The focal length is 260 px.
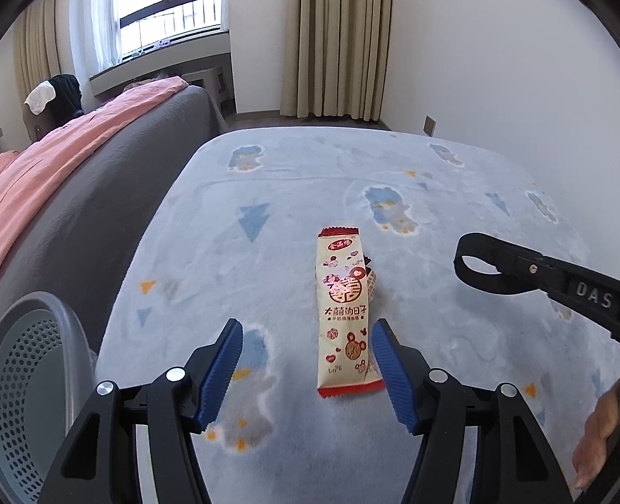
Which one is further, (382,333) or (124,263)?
(124,263)

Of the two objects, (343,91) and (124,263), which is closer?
(124,263)

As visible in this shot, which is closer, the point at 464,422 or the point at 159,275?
the point at 464,422

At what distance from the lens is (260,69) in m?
1.443

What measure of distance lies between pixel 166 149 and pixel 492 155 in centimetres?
82.4

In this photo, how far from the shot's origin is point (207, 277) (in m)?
0.199

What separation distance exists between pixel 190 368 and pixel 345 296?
0.345 ft

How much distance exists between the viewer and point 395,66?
1.225 meters

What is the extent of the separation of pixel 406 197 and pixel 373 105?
1.639 meters

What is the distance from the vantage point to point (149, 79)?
1451 mm

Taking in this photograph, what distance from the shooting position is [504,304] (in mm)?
184

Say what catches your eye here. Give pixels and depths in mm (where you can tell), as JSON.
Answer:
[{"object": "grey perforated waste basket", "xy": [24, 398]}, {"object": "pale blue patterned rug", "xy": [306, 216], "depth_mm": 253}, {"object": "pink cover", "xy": [49, 178]}]

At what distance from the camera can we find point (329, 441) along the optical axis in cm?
11.9

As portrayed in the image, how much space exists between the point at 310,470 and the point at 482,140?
3.246 ft

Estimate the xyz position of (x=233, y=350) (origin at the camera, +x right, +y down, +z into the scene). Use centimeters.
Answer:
(-3.2, 4.1, 9.9)

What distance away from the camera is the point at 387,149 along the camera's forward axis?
1.239 feet

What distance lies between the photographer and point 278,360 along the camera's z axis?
15.5 centimetres

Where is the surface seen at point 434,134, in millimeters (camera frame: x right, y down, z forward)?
(574, -553, 998)
